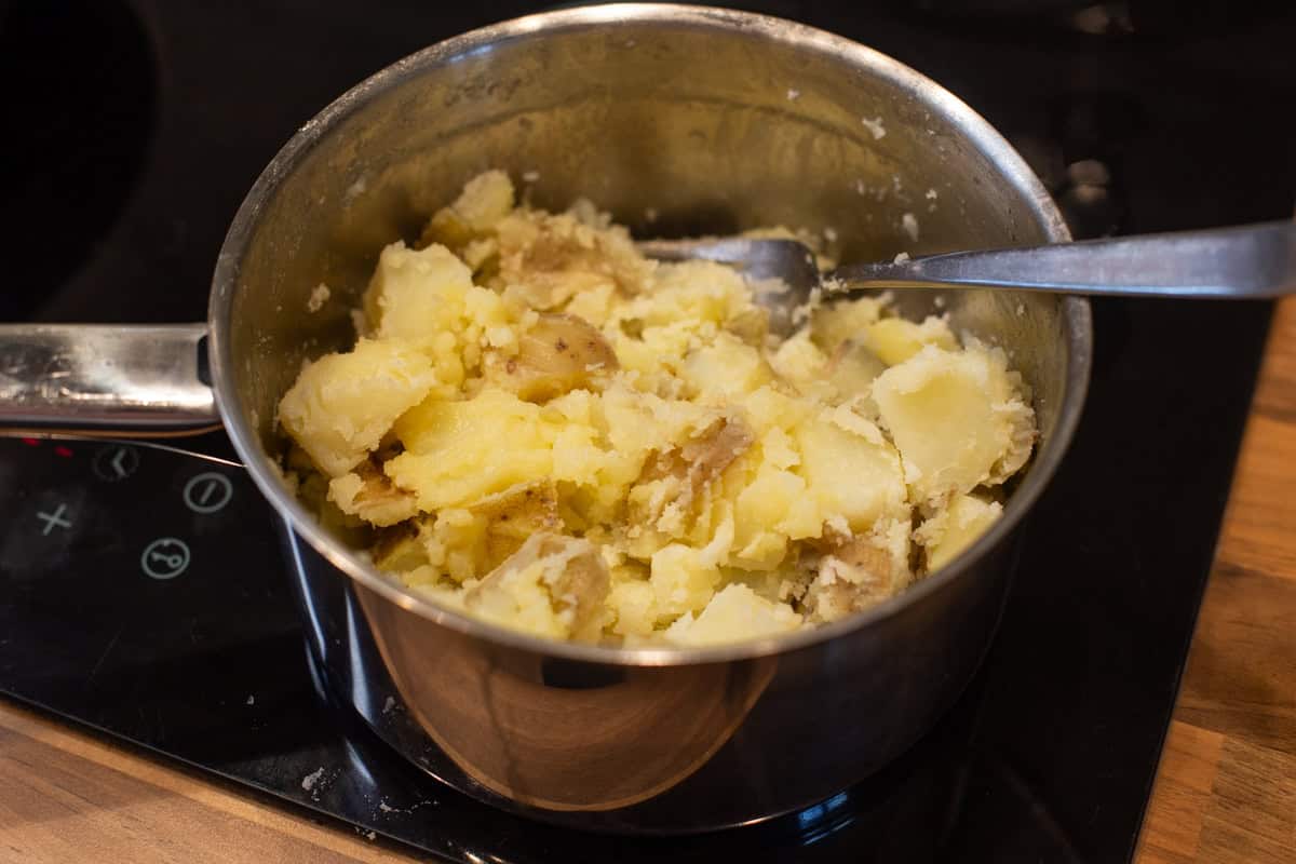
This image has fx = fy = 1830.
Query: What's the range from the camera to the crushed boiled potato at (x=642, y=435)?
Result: 14.9 in.
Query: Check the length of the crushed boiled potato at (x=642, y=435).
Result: 5.9 in.
